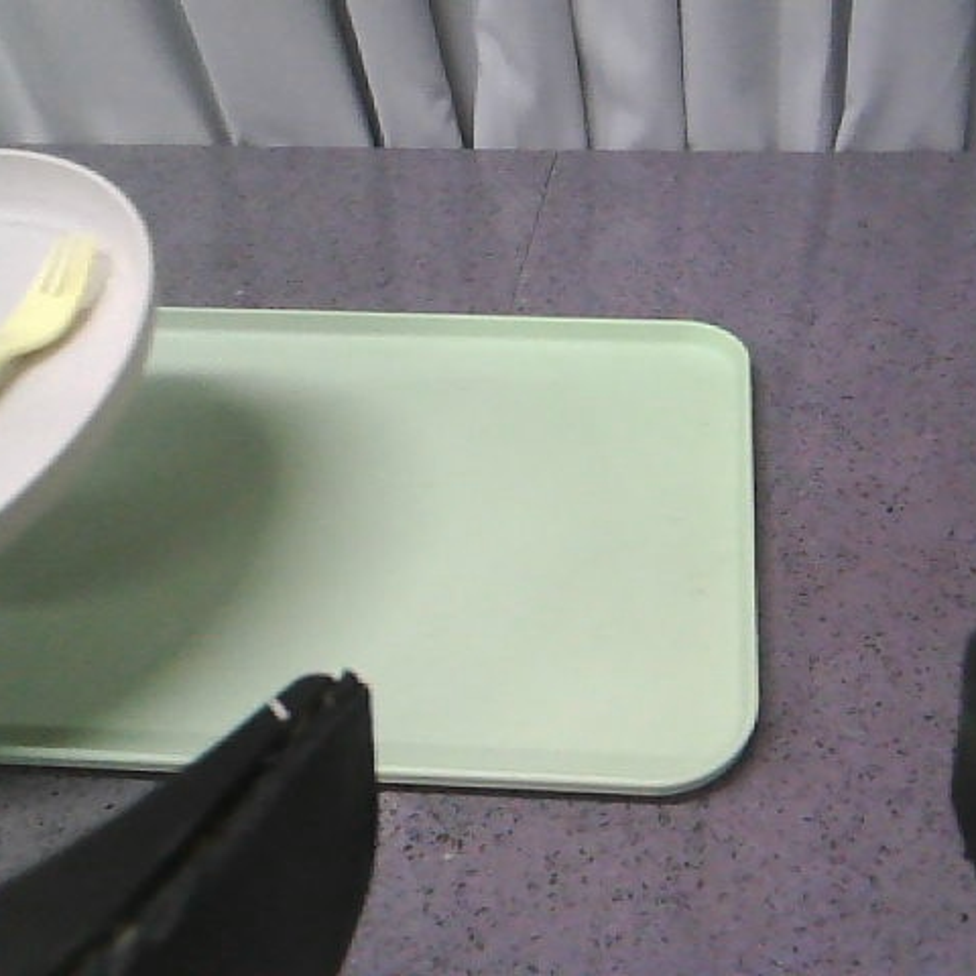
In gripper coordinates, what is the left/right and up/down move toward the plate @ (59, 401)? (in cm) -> left 20.0, then down 2.9
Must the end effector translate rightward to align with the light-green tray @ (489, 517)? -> no
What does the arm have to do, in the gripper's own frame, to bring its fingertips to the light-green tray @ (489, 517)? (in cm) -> left 6.7, then down 9.6, then forward 28.5
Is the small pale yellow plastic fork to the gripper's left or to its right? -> left
